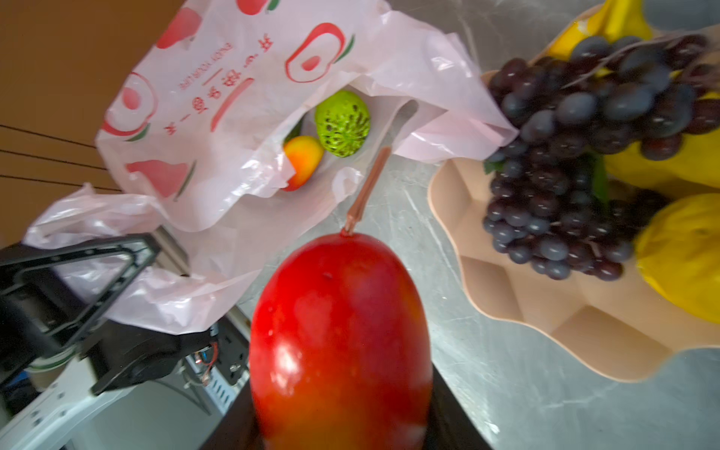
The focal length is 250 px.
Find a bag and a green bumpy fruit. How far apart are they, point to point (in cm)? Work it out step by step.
Bag: pixel (243, 64), depth ≈ 26.8 cm
Green bumpy fruit: pixel (341, 113), depth ≈ 28.1 cm
Offset in the image plane ≈ 11.2 cm
Depth offset = 28.1 − 26.8 = 1.3 cm
Straight-line distance = √(offset in the image plane² + depth offset²) = √(11.2² + 1.3²) = 11.3 cm
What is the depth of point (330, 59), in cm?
22.4
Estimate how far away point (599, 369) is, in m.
0.18
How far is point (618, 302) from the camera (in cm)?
20.6
